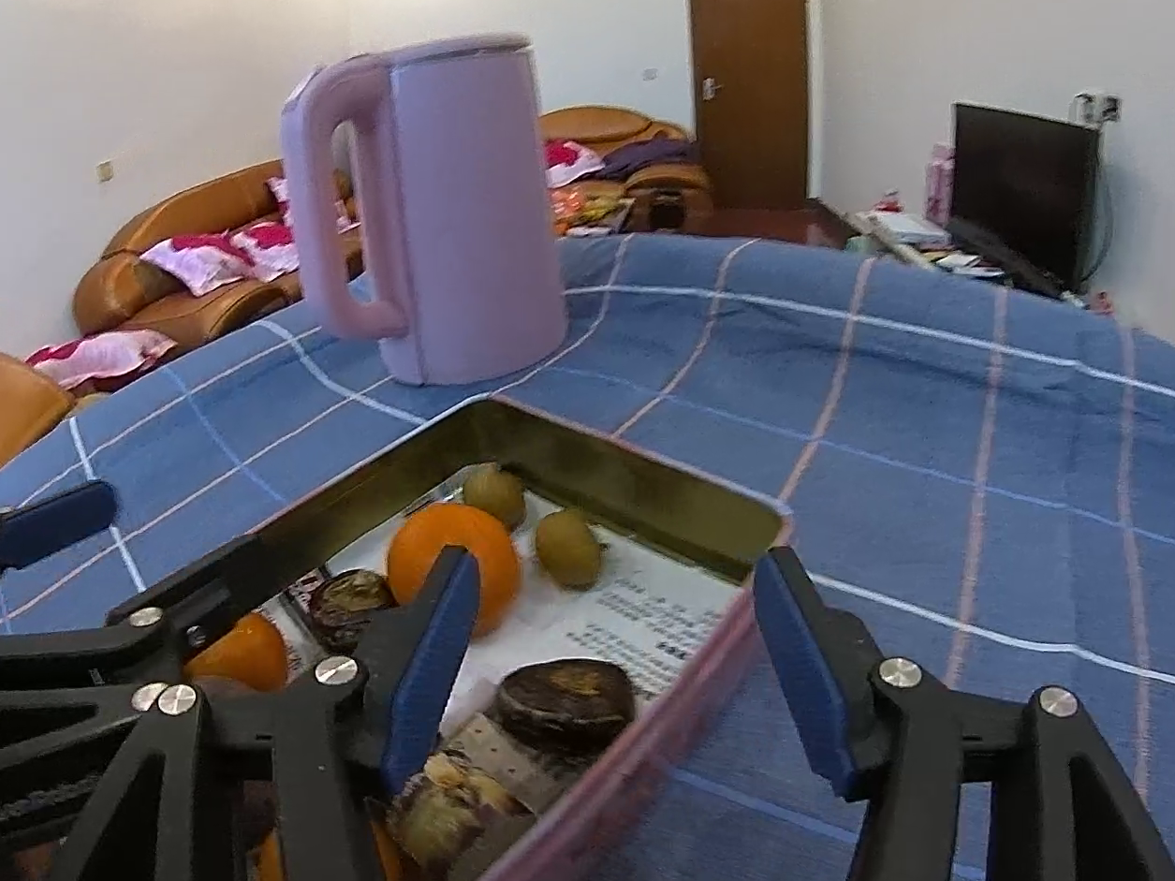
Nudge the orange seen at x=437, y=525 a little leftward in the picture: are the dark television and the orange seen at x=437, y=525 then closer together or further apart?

further apart

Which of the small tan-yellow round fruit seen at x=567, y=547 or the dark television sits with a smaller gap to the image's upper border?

the dark television

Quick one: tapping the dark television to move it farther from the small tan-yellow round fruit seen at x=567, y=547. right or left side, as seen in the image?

left

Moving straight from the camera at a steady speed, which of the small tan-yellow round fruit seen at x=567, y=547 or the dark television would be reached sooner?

the small tan-yellow round fruit

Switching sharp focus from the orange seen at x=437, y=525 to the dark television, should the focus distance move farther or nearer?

farther

